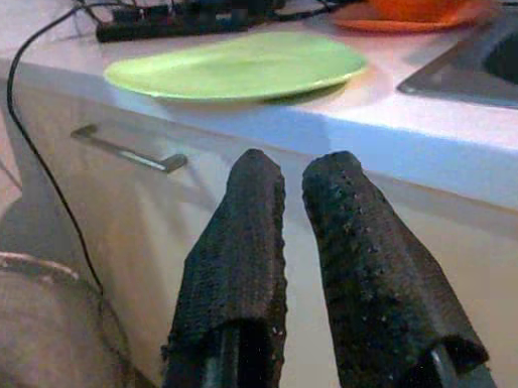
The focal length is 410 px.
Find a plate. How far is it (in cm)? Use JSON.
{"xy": [274, 63], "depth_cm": 40.9}
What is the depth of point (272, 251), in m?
0.067
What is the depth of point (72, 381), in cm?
65.9
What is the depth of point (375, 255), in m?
0.064
